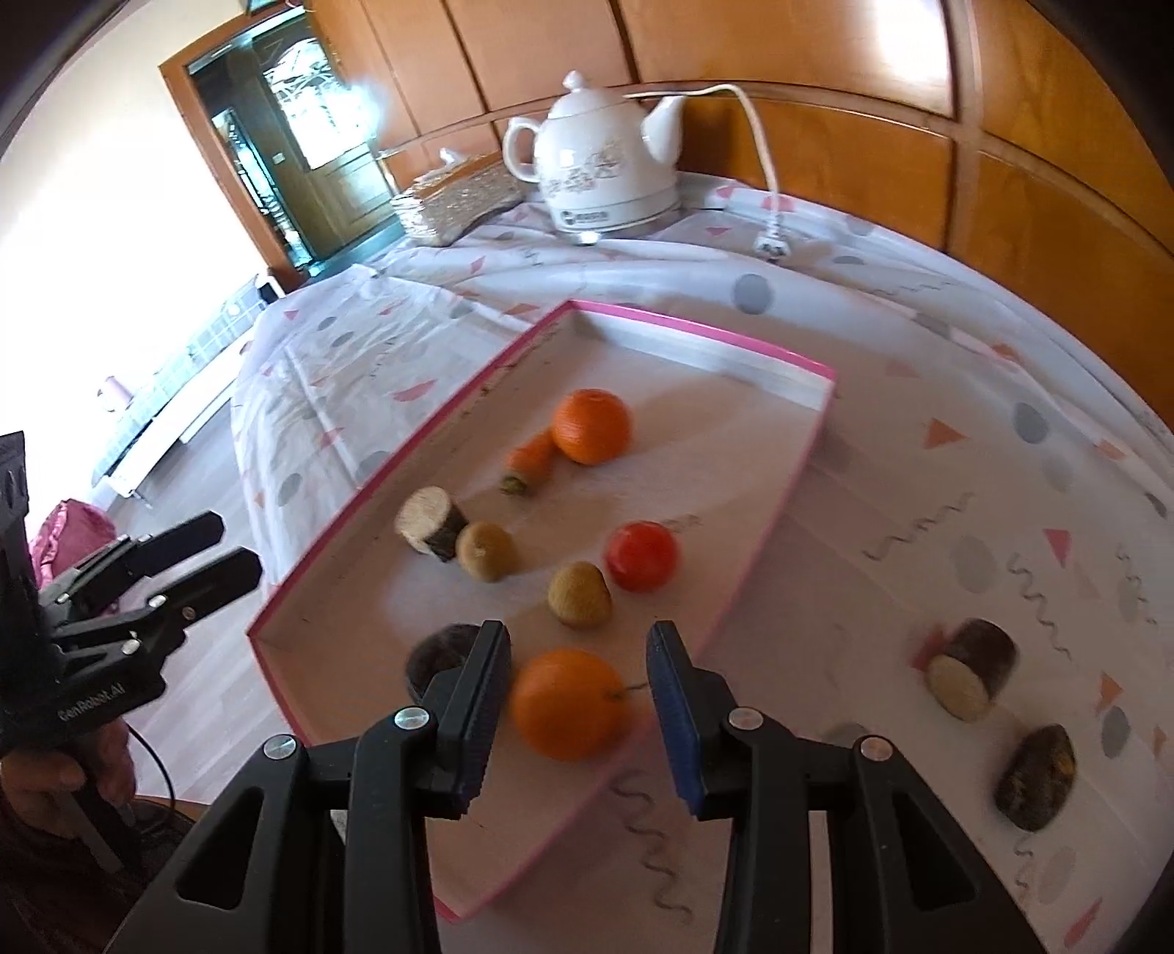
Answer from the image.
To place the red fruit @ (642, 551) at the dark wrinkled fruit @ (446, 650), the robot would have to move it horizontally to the left in the image.
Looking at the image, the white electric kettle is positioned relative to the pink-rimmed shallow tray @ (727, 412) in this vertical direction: up.
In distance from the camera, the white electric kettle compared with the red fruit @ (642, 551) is farther.
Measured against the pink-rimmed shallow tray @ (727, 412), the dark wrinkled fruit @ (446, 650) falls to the left in the image.
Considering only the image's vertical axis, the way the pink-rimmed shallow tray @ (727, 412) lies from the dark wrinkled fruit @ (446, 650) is up.
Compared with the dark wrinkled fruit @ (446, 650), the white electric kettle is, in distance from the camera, farther.
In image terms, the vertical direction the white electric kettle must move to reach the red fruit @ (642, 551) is down.
